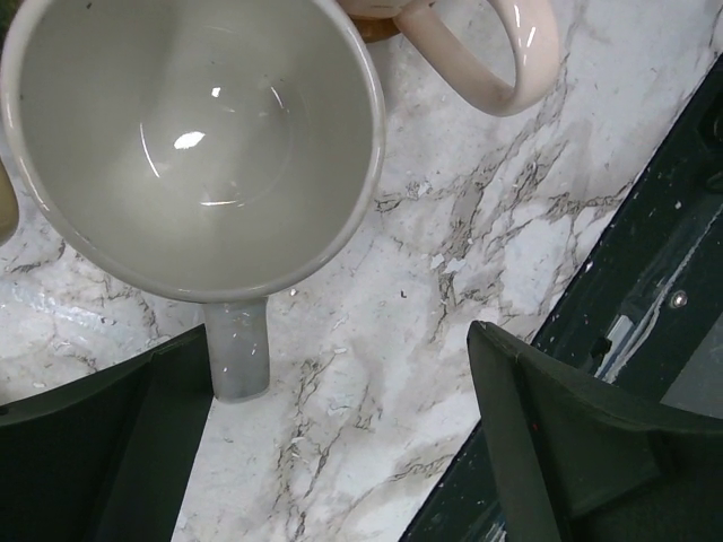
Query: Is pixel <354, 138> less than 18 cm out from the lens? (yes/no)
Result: yes
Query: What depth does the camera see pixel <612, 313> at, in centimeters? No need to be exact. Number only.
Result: 27
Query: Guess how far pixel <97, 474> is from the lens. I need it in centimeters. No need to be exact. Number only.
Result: 8
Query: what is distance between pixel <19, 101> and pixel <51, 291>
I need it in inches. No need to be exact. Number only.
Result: 5
